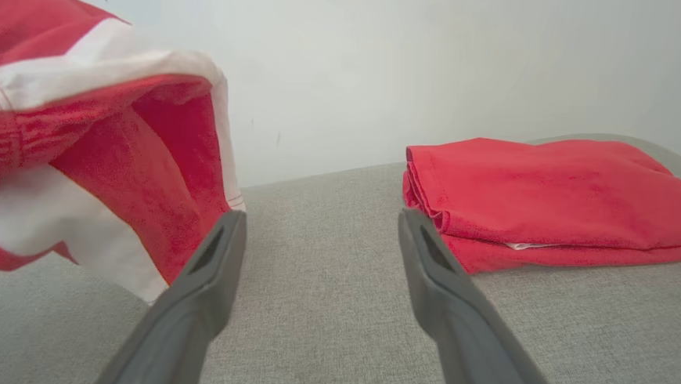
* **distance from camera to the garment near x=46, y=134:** 13 cm
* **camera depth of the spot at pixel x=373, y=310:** 25 cm
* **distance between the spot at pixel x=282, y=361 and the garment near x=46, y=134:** 17 cm
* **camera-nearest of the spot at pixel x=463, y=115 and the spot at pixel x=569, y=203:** The spot at pixel x=569, y=203
